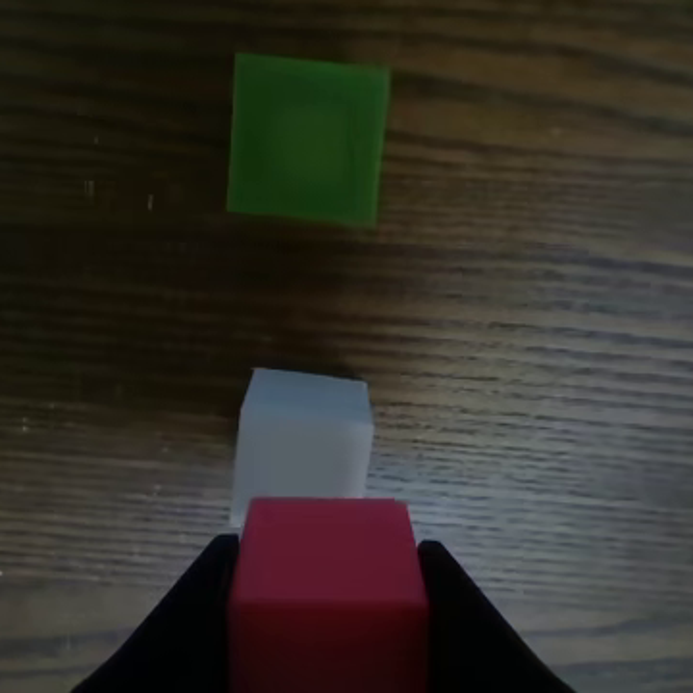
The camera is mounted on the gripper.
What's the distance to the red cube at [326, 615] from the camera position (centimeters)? I'd estimate 8 cm.
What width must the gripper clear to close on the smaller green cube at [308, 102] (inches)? That'd be about 1 in.
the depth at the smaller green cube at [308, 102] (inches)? 4 in from the camera.
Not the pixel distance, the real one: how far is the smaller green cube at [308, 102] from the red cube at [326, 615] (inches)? Just about 3 in.
